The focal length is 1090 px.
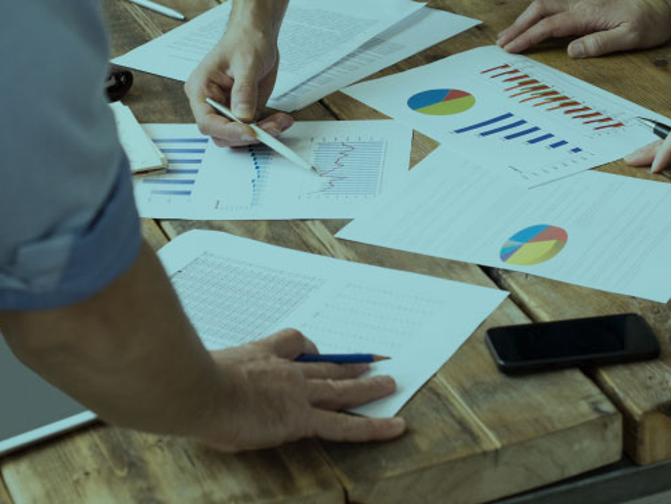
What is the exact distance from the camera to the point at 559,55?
61.9 inches

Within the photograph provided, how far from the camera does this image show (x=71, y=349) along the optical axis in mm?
655

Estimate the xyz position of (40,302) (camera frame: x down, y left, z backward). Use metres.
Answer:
(0.03, 0.16, -0.60)

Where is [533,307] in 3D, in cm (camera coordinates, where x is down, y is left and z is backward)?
(5, -19, -104)

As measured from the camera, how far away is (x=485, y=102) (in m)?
1.43

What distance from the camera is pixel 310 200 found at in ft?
4.11

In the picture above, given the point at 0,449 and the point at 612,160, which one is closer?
the point at 0,449

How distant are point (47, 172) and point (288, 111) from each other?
0.93m

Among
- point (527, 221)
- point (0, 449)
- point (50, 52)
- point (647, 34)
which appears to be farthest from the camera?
point (647, 34)

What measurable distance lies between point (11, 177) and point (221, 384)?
313mm

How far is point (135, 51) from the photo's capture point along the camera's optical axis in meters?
1.67

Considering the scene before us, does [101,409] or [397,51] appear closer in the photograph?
[101,409]

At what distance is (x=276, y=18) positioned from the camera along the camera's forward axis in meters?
1.54

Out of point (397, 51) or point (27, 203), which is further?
point (397, 51)

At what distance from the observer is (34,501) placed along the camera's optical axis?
33.8 inches

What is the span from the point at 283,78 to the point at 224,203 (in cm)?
36

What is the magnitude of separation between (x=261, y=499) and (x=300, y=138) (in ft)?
2.14

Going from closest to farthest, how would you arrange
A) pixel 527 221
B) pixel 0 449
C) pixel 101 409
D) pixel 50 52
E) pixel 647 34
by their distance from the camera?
pixel 50 52
pixel 101 409
pixel 0 449
pixel 527 221
pixel 647 34

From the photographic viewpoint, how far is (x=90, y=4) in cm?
55

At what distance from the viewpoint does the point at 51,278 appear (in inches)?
23.3

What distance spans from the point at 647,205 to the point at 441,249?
25 cm

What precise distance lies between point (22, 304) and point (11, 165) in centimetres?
9

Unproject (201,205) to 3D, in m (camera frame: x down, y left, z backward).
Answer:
(-0.05, 0.15, -1.26)
